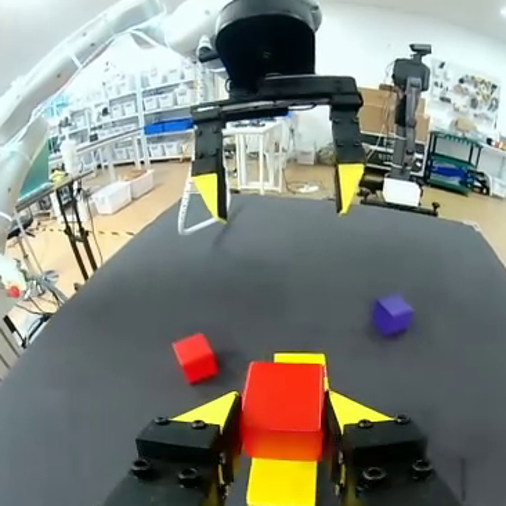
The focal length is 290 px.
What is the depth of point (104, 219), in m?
2.398
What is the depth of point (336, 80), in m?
0.183
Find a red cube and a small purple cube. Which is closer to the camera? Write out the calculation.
Red cube: pixel (195, 355), depth ~ 24.3 cm
Small purple cube: pixel (391, 313), depth ~ 29.4 cm
Depths: 24.3 < 29.4
Answer: red cube
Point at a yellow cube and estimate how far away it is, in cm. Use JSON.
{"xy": [281, 487], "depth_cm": 11.0}
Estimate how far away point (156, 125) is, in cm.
371.6
